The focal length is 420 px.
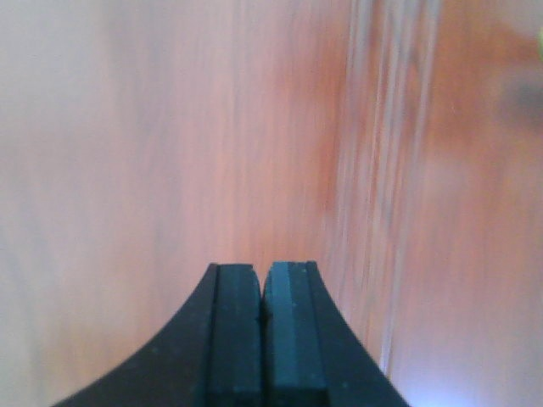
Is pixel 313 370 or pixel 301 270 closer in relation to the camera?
pixel 313 370

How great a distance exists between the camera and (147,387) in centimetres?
6.2

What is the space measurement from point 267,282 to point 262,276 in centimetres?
29.2

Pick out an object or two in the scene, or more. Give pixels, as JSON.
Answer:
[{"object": "blurred door panel", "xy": [170, 127]}]

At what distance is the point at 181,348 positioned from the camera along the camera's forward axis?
0.240 feet

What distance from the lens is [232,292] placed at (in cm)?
9.1

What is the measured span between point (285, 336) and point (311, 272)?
2.4cm

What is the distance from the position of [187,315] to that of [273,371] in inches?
0.90

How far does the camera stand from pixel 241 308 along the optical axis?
0.085 metres

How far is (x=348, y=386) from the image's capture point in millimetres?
65

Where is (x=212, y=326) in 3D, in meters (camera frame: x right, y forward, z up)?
(-0.010, 0.080, -0.027)

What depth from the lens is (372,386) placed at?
0.214ft

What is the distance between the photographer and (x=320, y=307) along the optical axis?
8.7 cm

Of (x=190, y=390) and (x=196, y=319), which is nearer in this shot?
(x=190, y=390)

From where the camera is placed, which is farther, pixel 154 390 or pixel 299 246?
pixel 299 246

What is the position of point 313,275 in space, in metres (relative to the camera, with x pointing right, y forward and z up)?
(0.012, 0.097, -0.021)

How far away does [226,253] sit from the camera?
0.400 meters
